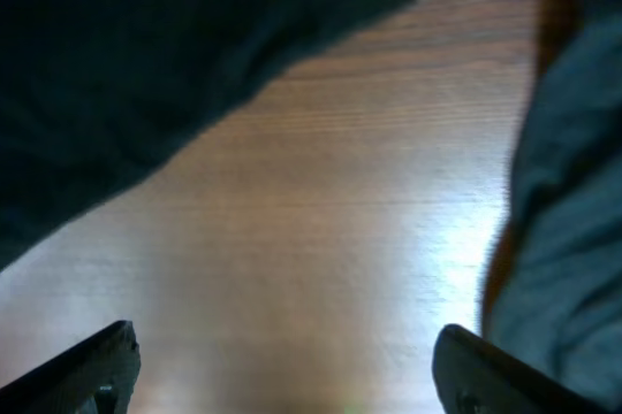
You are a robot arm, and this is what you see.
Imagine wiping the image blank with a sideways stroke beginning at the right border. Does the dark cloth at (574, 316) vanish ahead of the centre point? yes
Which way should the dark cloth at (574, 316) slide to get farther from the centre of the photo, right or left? right
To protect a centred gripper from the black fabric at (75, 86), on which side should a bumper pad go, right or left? left
